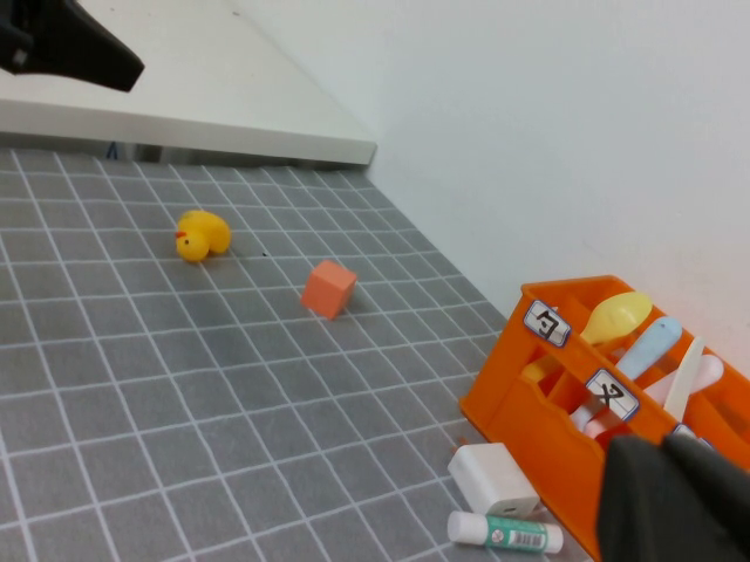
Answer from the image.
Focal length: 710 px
Q: Suppose the planner mirrors the frame horizontally. Which side, left or right, holds the duck?
A: right
Q: After a pan to centre the duck that stops halfway, on which side of centre does the duck remain, left or right?
A: left
